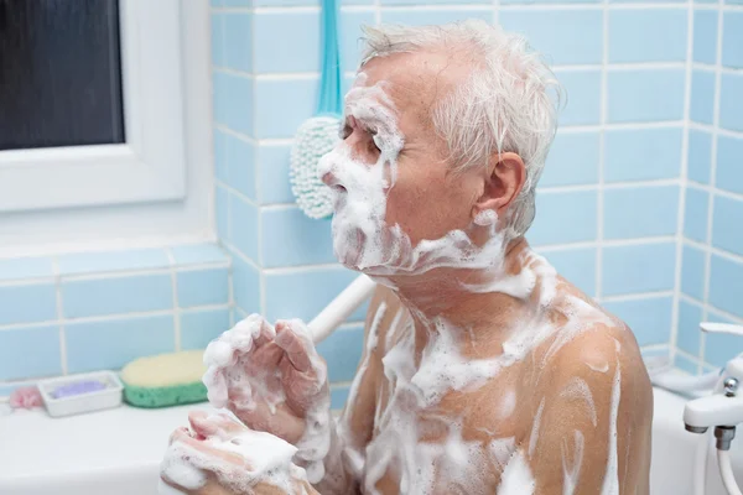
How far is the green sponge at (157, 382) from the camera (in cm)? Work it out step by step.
Edges: (120, 379), (205, 368)
Real size ≈ 12.9 cm
Apparent size = √((205 − 120)² + (379 − 368)²) = 86 px
Focal length ≈ 1780 px
Depth = focal length × real size / apparent size = 1780 × 12.9 / 86 = 267.0 cm
